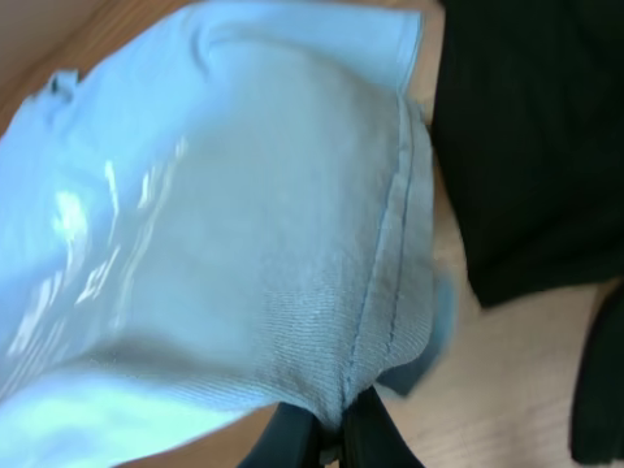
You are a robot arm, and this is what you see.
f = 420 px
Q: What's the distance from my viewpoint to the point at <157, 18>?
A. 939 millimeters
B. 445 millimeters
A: B
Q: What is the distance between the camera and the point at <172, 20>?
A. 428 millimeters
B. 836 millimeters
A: A
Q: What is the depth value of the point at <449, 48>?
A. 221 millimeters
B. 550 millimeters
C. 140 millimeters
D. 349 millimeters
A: D
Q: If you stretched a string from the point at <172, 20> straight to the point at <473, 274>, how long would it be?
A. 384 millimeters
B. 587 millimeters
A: A
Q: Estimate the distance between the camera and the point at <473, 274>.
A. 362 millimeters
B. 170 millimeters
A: A
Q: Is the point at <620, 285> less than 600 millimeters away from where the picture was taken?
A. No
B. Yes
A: B
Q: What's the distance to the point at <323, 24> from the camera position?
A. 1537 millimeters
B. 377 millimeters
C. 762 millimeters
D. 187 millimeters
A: B
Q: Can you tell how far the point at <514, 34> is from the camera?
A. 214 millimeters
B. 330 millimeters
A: B
